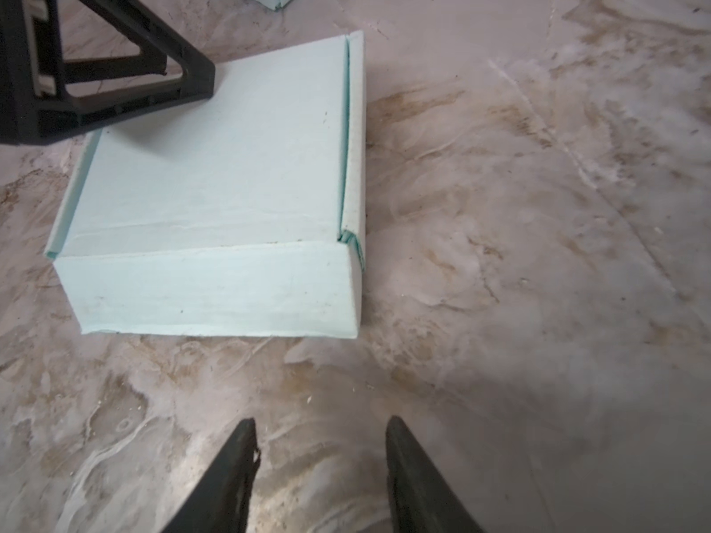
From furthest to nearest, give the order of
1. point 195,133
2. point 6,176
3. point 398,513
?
point 6,176 > point 195,133 > point 398,513

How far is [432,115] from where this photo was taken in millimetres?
169

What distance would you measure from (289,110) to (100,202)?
0.326 ft

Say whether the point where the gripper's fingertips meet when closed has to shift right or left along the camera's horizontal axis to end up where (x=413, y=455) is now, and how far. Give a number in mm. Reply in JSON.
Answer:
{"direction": "right", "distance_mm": 27}

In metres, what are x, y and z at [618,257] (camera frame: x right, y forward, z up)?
(0.104, 0.133, 0.003)

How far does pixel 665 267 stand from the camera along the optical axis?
13.0 cm

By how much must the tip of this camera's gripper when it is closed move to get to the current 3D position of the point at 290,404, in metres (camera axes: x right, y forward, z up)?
(-0.017, 0.038, -0.008)

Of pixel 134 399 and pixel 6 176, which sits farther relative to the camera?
pixel 6 176

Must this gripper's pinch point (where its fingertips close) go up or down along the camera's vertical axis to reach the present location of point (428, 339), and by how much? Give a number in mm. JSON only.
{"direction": "up", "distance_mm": 20}

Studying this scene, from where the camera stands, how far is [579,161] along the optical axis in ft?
0.488

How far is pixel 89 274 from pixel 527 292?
0.627ft

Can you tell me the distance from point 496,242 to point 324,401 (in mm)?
101

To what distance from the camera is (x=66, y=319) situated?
16.6 centimetres

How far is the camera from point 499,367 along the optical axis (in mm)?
126

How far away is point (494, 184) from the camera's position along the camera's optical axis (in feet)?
0.496

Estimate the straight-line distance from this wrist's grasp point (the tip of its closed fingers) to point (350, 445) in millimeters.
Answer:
37

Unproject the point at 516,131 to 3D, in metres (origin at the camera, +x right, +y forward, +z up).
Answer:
(0.078, 0.159, 0.063)

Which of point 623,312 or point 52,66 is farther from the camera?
point 623,312

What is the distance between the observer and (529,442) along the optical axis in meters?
0.117

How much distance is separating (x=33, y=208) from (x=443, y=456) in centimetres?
31.2

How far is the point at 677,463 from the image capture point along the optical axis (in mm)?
111

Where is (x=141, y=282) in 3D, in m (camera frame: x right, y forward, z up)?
(-0.095, 0.122, -0.007)

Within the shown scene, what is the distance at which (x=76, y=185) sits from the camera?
0.444 feet

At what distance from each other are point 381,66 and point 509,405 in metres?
0.182

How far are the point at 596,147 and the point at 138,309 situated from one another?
22.2 cm

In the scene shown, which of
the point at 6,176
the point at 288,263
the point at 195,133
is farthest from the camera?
the point at 6,176
